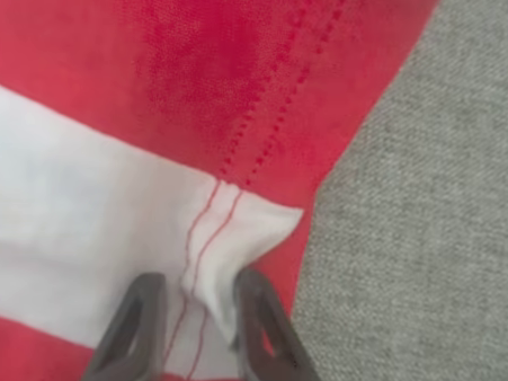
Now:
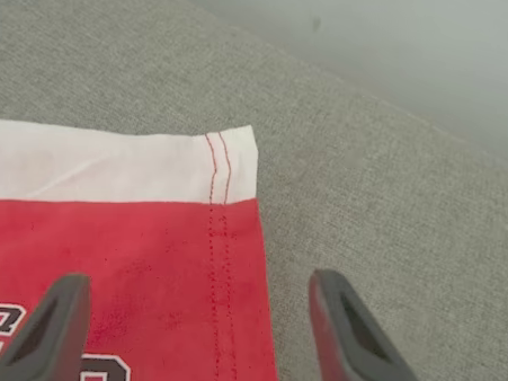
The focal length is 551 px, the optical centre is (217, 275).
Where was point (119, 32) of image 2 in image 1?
out of view
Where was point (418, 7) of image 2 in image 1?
out of view
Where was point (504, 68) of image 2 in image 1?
out of view
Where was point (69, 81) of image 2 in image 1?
out of view
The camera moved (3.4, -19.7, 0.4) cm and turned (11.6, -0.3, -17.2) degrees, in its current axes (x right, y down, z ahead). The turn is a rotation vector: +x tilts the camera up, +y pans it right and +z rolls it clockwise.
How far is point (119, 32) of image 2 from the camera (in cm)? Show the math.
Same point in image 1: out of view, so can't triangulate
Depth ≈ 23.4 cm
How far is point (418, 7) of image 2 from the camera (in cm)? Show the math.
Same point in image 1: out of view, so can't triangulate
Depth ≈ 32.9 cm
